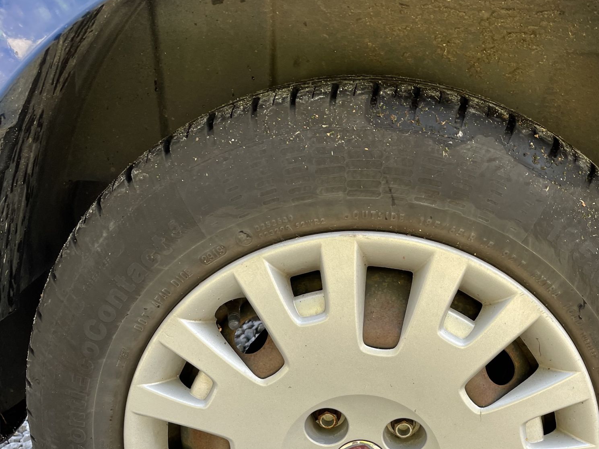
Q: What's the physical length of the wheel spoke at (343, 292)?
A: 3.6 inches
B: 1.8 inches
C: 0.9 inches
D: 7.3 inches
A: A
Q: the wheel spoke at (343, 292), width
A: 1.3 inches
B: 0.7 inches
A: A
Q: What's the depth of the wheel spoke at (343, 292) in this frame?
A: 36.5 inches
B: 78.5 inches
A: A
Q: How far off is the silver wheel rim from whoever took this picture?
A: 37.9 inches
B: 21.1 inches
C: 11.8 inches
A: A
